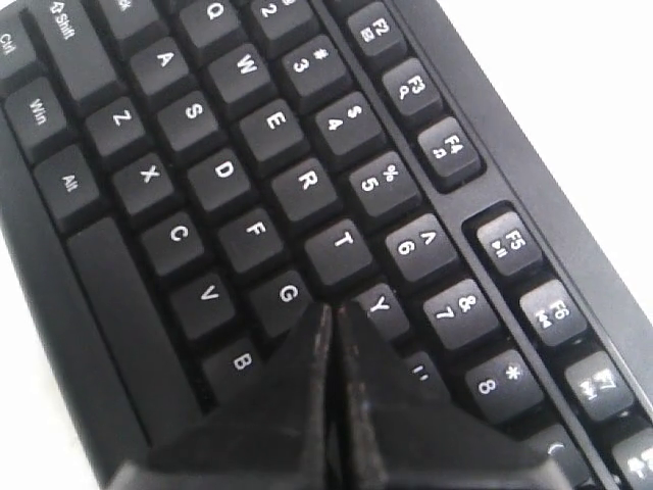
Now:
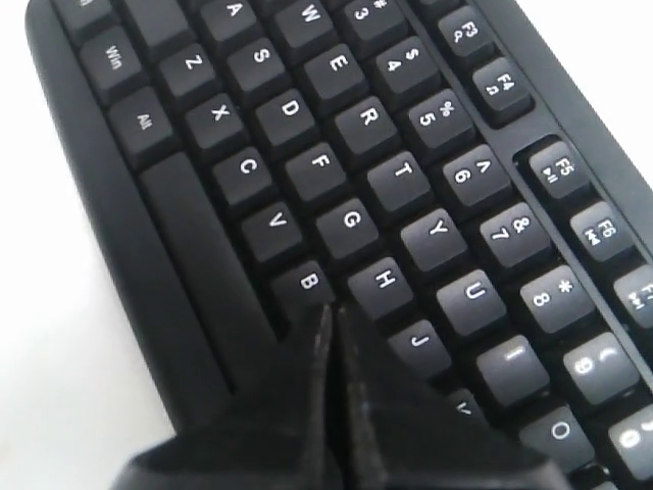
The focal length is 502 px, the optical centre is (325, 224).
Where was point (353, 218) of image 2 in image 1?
[290, 293]
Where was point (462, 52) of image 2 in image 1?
[408, 110]
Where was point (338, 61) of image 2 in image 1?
[275, 119]
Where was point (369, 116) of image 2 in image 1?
[308, 180]
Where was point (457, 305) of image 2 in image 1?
hidden
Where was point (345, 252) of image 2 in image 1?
[280, 330]
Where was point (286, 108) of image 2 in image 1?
[219, 170]
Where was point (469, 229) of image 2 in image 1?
[413, 305]
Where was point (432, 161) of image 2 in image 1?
[374, 230]
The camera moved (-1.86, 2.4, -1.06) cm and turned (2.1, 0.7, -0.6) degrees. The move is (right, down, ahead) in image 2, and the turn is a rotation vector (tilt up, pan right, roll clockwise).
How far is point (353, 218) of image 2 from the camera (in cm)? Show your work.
Same point in image 1: (290, 293)
Lens distortion: small
With the camera's turn undone = (290, 293) rotated by (-2.1, -0.7, 0.6) degrees = (283, 312)
Parallax in y = 312 - 218 = 94 px
Pixels from centre = 312 - 224 = 88 px
Depth = (focal length * move down - pixels from centre * move ahead) / parallax = (502 * 2.4 - 88 * (-1.06)) / 94 = (1204.8 - (-93.28)) / 94 = 1298.08 / 94 = 13.8 cm
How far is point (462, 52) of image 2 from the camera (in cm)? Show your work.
Same point in image 1: (408, 110)
Lens distortion: small
With the camera's turn undone = (408, 110) rotated by (-2.1, -0.7, 0.6) degrees = (402, 130)
Parallax in y = 130 - 52 = 78 px
Pixels from centre = 130 - 224 = -94 px
Depth = (focal length * move down - pixels from centre * move ahead) / parallax = (502 * 2.4 - (-94) * (-1.06)) / 78 = (1204.8 - 99.64) / 78 = 1105.16 / 78 = 14.2 cm
